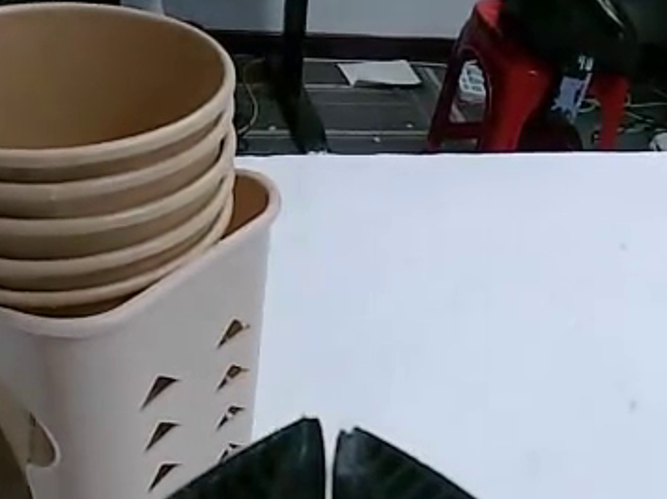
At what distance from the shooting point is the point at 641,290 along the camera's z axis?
0.42m

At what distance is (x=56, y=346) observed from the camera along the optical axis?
0.17 metres

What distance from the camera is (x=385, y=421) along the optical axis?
1.138 feet

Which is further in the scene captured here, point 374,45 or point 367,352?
point 374,45

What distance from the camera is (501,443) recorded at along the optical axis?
0.34 metres

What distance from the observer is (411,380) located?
36.6cm

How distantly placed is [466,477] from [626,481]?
0.211 ft

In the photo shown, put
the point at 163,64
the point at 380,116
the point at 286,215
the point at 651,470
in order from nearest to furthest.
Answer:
the point at 163,64, the point at 651,470, the point at 286,215, the point at 380,116

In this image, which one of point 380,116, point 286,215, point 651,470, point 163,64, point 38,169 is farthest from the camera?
point 380,116

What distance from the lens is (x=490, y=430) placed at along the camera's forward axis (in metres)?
0.35

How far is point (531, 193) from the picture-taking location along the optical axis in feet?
1.57

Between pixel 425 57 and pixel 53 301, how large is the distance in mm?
1593

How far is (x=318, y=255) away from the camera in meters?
0.43

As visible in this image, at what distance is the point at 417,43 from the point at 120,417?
5.161ft

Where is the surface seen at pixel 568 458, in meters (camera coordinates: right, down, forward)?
(0.095, 0.085, 0.336)

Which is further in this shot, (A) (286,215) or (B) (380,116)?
(B) (380,116)

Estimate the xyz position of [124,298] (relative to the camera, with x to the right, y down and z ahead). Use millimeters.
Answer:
(-42, 10, 173)

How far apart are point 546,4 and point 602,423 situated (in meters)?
0.85

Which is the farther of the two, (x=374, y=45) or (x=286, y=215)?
(x=374, y=45)

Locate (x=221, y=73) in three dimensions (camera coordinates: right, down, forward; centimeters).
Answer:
(-2.4, -3.7, 18.6)

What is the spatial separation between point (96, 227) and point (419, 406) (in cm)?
22.3

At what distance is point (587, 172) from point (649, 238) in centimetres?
6.3

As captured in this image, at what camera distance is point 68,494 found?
0.641ft
